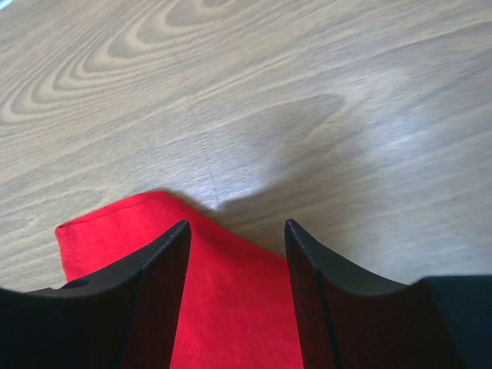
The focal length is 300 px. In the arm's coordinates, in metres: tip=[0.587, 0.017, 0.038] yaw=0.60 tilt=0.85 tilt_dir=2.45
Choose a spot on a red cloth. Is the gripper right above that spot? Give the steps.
Red cloth: at (236, 323)
Where the gripper would land: (246, 220)
Error right in the image: about -0.006 m
Error up in the image: about -0.060 m
Image right, in the arm's axes = (cos(yaw), sin(yaw)) = (cos(0.60), sin(0.60)) = (0.825, 0.565)
Image up, in the arm's axes = (-sin(yaw), cos(yaw)) = (-0.565, 0.825)
Move = error right * image right + error up * image up = -0.006 * (0.825, 0.565) + (-0.060) * (-0.565, 0.825) = (0.029, -0.053) m
Goal = tip + move = (0.587, 0.017) + (0.029, -0.053) = (0.616, -0.036) m
Distance to move = sqrt(0.029^2 + (-0.053)^2) = 0.060 m
Lined up (within 0.02 m)? 0.060 >= 0.02, so no
